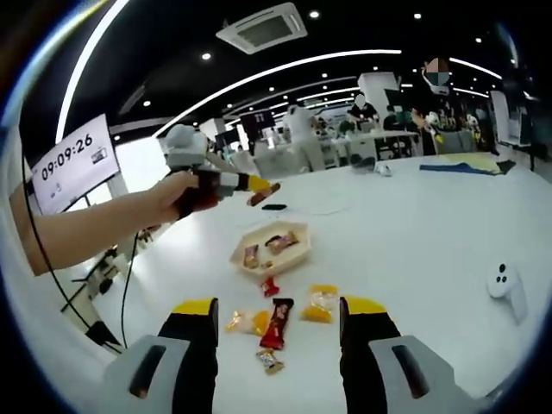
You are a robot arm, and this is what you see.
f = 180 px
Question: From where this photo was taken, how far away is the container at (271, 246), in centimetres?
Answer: 45

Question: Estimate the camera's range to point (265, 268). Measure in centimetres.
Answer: 39

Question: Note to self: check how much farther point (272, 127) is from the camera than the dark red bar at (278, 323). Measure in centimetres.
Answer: 271

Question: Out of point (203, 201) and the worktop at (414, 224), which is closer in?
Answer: point (203, 201)

